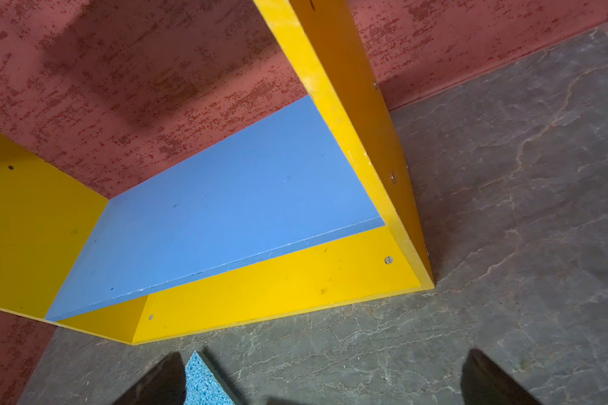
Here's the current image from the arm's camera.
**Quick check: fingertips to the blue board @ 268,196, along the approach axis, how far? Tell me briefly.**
Estimated 8.0 in.

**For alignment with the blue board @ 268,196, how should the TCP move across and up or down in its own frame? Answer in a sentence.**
Shift 1.9 in to the left and 1.4 in down.

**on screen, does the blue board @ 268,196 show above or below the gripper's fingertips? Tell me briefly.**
The blue board @ 268,196 appears above the gripper's fingertips in the shot.

